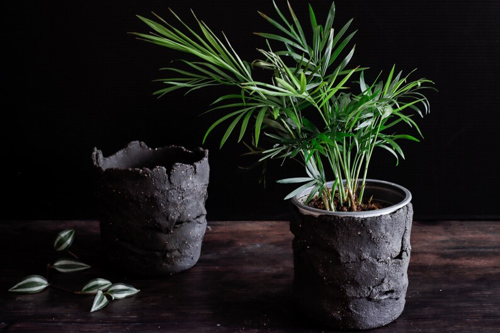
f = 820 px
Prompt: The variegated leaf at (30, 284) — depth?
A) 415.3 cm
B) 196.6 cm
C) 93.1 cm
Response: C) 93.1 cm

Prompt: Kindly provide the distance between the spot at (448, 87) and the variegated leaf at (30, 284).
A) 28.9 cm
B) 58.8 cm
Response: B) 58.8 cm

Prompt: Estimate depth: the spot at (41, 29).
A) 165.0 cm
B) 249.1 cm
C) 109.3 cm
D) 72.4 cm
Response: C) 109.3 cm

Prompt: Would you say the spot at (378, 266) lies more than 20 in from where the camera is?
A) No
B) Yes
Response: B) Yes

